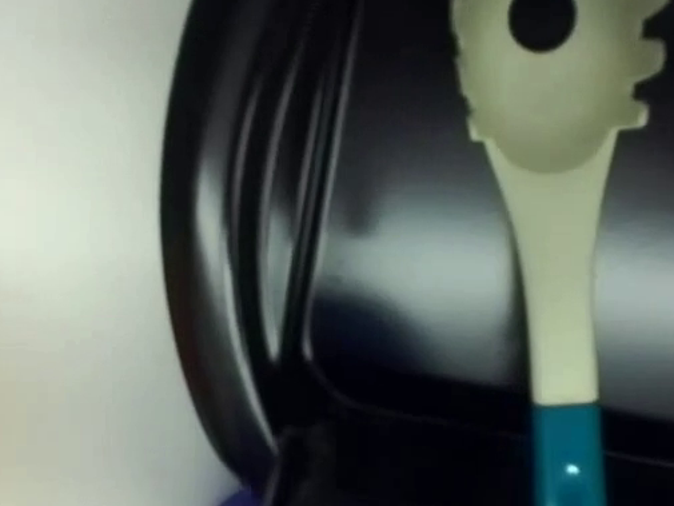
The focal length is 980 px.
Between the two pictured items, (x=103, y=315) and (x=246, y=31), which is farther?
(x=103, y=315)

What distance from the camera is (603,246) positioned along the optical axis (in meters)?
0.19

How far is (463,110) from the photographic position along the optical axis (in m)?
0.18

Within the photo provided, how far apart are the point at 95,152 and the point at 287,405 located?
0.206 feet

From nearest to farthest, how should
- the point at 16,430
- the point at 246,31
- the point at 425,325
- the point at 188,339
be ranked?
the point at 246,31
the point at 188,339
the point at 425,325
the point at 16,430

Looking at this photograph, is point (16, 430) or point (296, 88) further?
point (16, 430)

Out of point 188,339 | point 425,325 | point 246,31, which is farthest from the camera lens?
point 425,325

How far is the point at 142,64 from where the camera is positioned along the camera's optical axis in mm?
190

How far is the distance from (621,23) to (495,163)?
3.1cm

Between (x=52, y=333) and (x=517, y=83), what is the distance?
0.12m

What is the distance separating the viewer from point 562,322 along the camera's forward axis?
0.17 m

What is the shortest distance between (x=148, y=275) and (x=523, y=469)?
0.09 meters

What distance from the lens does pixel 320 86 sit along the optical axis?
18.3cm

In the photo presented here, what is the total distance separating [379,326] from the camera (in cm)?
20.7

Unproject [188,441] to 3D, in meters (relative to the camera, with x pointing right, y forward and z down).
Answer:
(-0.034, 0.227, 0.044)

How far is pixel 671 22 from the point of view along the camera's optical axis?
174 mm

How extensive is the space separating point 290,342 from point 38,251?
2.19 inches

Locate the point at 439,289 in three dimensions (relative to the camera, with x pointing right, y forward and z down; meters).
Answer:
(0.021, 0.202, 0.008)

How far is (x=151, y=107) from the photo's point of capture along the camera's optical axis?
0.19 metres

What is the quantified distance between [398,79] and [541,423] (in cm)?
6.9

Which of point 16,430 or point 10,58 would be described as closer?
point 10,58

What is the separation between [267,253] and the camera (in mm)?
187

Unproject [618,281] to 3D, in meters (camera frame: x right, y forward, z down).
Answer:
(0.058, 0.198, 0.006)
